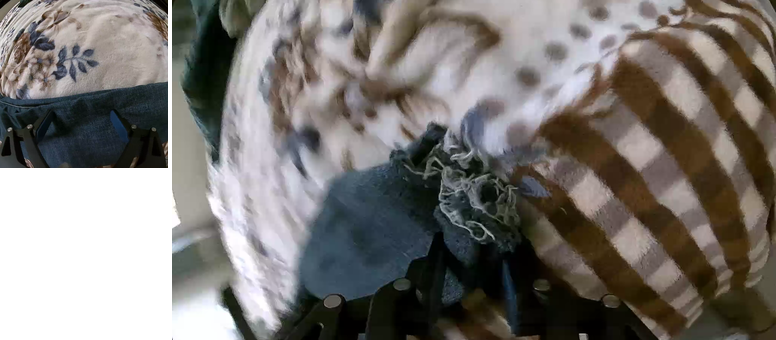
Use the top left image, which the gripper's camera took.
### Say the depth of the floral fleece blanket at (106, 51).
Roughly 0.106 m.

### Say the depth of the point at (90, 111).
Roughly 0.103 m.

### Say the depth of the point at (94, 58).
Roughly 0.108 m.

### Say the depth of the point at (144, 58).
Roughly 0.095 m.

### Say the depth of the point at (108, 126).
Roughly 0.099 m.

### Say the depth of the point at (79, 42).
Roughly 0.113 m.

